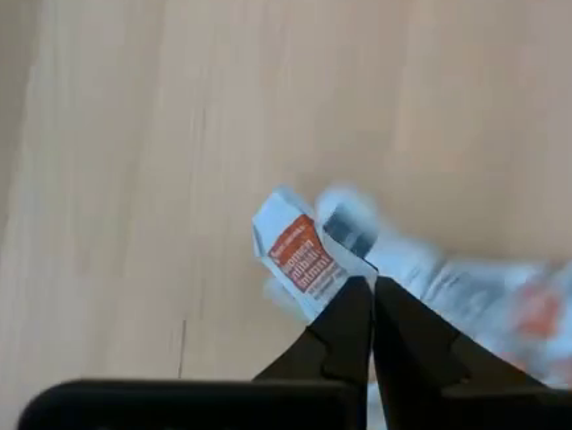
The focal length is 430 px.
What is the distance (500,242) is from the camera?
0.517 feet

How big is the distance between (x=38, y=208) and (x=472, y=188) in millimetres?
165

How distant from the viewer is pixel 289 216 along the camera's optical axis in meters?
0.162

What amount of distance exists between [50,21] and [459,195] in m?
0.170

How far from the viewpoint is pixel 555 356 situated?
0.495 ft

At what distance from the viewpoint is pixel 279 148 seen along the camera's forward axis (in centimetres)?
16.4

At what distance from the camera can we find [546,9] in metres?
0.160

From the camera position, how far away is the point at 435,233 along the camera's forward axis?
0.159m

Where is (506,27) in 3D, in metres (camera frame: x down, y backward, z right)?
(-0.073, -0.161, 0.086)

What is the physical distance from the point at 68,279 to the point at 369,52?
0.143 m

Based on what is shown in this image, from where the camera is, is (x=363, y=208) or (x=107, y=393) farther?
(x=363, y=208)

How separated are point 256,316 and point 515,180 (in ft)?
0.367

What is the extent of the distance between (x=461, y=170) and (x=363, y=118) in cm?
4.2

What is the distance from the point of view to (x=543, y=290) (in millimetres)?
154

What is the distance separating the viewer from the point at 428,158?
16.1 centimetres

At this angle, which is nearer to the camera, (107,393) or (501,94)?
(107,393)

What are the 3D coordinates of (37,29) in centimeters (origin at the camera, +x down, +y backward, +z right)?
(-7.1, -17.1, -9.5)

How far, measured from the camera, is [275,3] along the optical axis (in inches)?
6.55

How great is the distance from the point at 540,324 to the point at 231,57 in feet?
0.509

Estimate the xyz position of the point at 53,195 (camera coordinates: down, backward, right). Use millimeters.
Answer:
(-7, -168, -88)

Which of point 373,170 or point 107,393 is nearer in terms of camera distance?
point 107,393
